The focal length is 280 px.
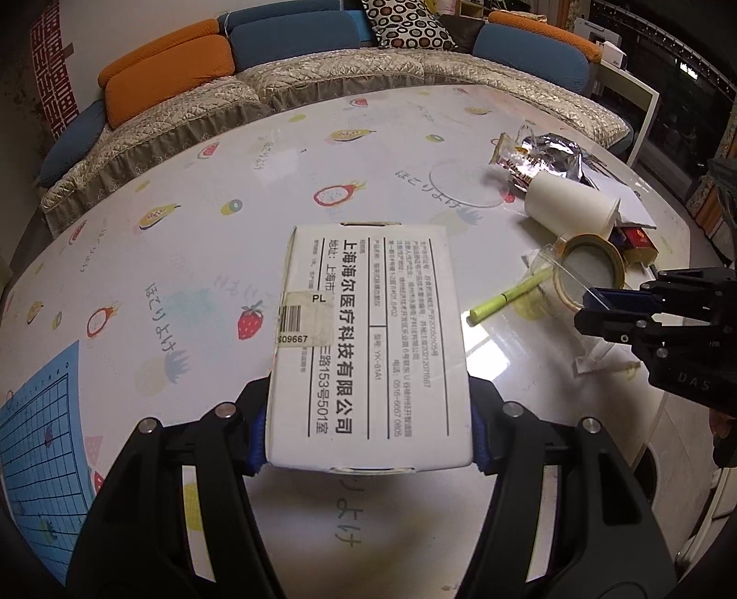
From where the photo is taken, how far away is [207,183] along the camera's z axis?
308 mm

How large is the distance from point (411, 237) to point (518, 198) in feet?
0.81

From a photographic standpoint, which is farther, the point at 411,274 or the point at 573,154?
the point at 573,154

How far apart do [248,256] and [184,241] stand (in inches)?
3.52

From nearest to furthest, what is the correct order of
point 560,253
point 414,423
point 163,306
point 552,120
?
point 414,423 < point 560,253 < point 163,306 < point 552,120

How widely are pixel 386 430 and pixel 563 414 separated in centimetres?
15.6

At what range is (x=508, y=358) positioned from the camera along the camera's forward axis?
17.7 cm

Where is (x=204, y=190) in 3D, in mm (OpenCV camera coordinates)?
(-209, -122, 299)

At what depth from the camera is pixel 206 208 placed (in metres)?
0.28

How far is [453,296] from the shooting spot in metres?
0.10

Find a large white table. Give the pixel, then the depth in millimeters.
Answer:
[369, 152], 334 millimeters

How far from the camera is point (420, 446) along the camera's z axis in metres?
0.07

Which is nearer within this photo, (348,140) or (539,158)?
(539,158)

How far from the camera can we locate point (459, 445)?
0.07 metres

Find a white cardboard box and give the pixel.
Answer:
(369, 340)

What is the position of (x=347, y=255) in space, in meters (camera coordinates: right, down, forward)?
(-0.009, -0.012, 0.104)

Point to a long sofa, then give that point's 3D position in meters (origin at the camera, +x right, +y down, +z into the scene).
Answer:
[322,78], at (-0.186, -0.799, 0.863)

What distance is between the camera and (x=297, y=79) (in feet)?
2.73

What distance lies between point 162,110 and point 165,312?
1.09 m

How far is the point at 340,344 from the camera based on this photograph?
0.09 m
